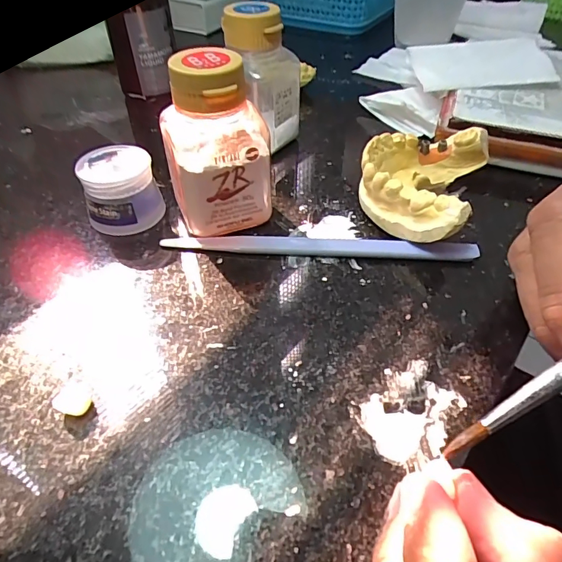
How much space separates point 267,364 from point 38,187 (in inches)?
18.67

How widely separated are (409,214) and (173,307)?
0.108 m

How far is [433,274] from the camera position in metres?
0.187

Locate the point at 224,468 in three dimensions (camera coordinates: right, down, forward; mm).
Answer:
(-17, 56, 128)

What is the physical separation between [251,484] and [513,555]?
2.63 inches

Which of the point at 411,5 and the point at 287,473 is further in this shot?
the point at 411,5

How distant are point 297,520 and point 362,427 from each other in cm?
3.4

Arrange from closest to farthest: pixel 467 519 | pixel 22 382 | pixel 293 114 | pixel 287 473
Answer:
pixel 467 519
pixel 287 473
pixel 22 382
pixel 293 114

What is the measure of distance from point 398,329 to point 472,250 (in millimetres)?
57

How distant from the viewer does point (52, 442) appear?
0.134 metres

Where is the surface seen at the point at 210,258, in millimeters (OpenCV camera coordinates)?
(-31, -10, 193)

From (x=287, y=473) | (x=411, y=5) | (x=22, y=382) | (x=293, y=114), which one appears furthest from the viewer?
(x=411, y=5)

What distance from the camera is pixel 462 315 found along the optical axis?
0.169 meters

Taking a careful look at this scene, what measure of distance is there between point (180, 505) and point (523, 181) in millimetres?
232

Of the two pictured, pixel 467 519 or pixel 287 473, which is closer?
pixel 467 519

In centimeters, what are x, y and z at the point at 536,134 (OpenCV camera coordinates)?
(13.6, -7.7, 23.0)

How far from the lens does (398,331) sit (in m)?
0.164

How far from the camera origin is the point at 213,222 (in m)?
0.193

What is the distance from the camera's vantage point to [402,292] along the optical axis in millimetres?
178

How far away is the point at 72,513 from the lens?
119 millimetres

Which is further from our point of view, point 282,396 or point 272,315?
point 272,315

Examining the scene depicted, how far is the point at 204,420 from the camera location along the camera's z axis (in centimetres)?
13.9

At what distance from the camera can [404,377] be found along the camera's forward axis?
15.0 centimetres
